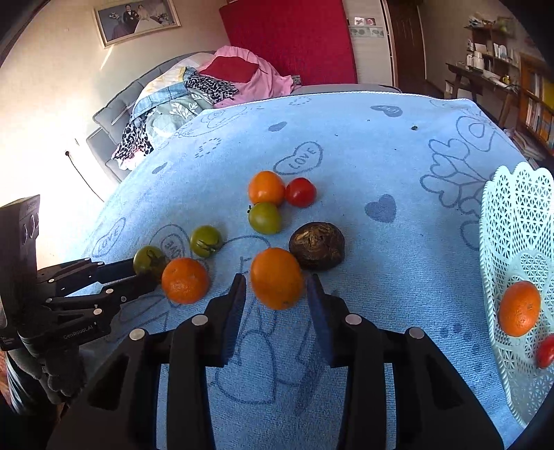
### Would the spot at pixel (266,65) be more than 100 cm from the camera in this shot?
yep

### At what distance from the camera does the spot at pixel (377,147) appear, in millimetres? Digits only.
242

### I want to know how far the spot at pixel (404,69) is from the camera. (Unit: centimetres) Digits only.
306.0

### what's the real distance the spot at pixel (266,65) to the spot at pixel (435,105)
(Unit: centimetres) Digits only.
195.3

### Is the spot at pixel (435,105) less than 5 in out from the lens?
nope

